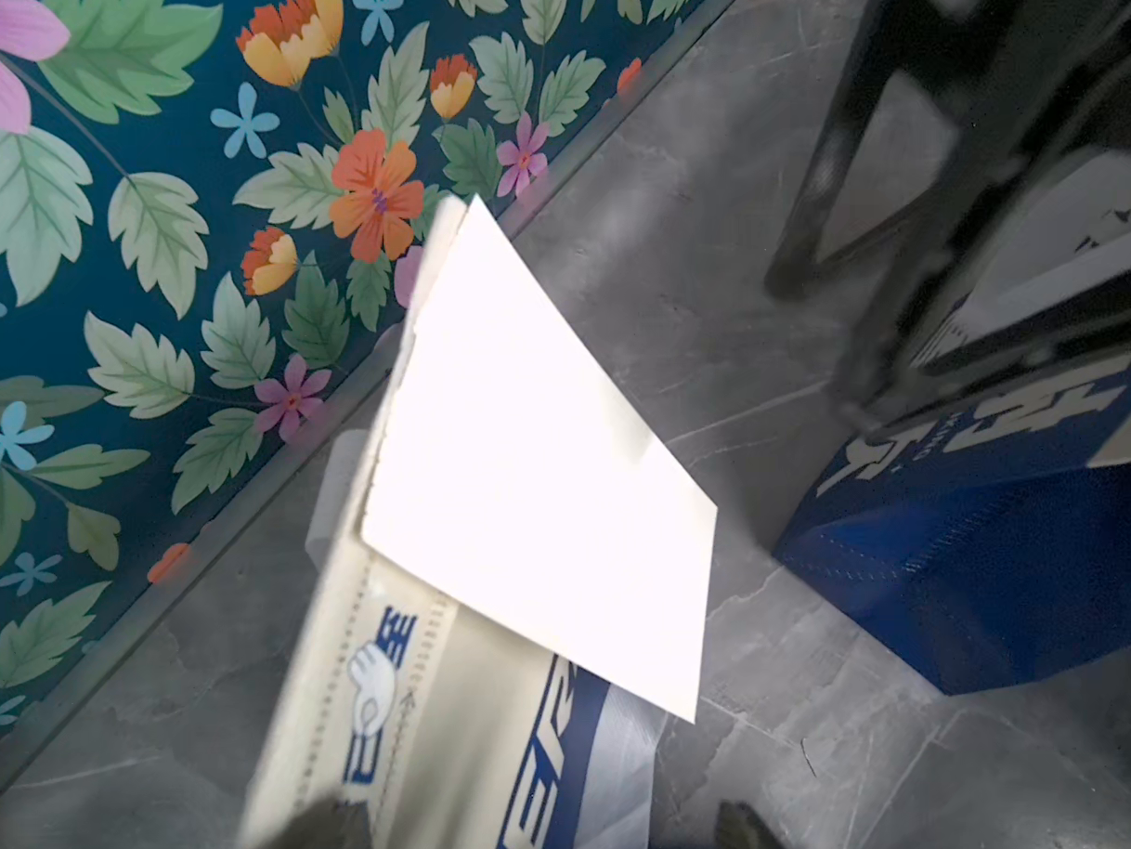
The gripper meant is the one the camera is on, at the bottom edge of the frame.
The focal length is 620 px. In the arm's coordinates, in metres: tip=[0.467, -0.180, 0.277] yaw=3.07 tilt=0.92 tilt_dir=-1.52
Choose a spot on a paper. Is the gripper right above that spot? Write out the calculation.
Paper: at (536, 504)
Going straight down, the gripper lands at: (611, 817)
Gap right in the picture ≈ -0.008 m
Gap up in the picture ≈ 0.064 m
Picture right, in the arm's axes = (cos(yaw), sin(yaw)) = (cos(3.07), sin(3.07)) = (-0.997, 0.072)
Picture up, in the arm's axes = (-sin(yaw), cos(yaw)) = (-0.072, -0.997)
Move = gap right × picture right + gap up × picture up = -0.008 × (-0.997, 0.072) + 0.064 × (-0.072, -0.997) = (0.003, -0.064) m
New position = tip + move = (0.467, -0.180) + (0.003, -0.064) = (0.470, -0.244) m
Length of the move = √(0.003² + (-0.064)²) = 0.064 m
Lined up (within 0.02 m)? 0.064 ≥ 0.02, so no
